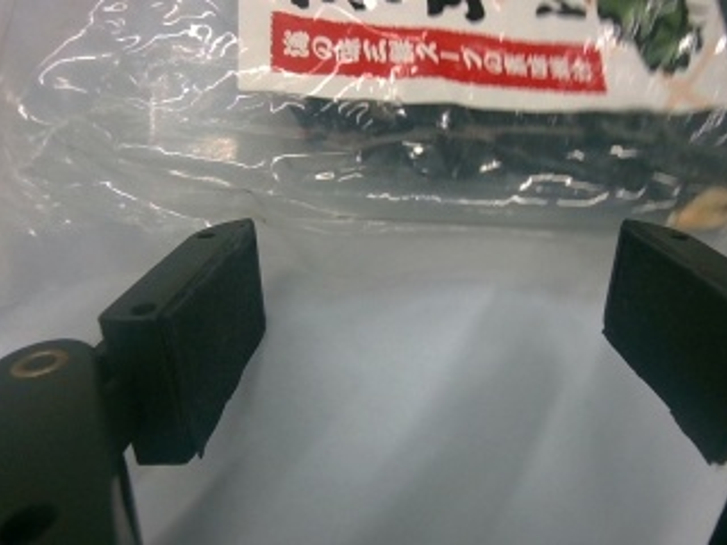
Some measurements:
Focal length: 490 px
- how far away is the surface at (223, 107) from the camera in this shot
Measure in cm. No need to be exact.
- 12 cm
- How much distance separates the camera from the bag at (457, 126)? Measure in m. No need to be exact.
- 0.10 m
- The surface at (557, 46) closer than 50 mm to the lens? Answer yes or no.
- no
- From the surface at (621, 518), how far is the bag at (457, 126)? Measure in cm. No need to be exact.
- 9 cm
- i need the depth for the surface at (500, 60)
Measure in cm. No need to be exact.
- 11 cm
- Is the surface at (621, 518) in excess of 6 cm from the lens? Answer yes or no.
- yes
